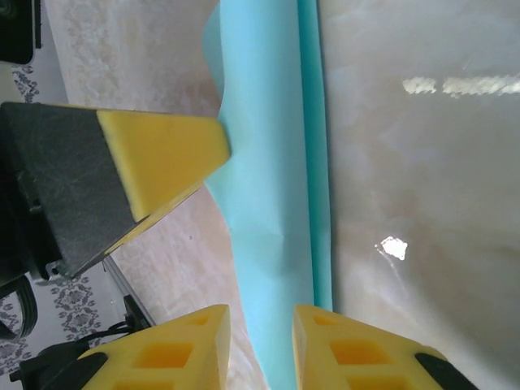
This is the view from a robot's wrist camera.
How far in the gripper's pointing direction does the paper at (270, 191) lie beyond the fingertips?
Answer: 0.026 metres
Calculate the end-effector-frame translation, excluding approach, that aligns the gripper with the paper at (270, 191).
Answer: 0.003 metres to the right / 0.029 metres up
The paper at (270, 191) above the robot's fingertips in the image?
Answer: yes
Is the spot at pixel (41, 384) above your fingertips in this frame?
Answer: no
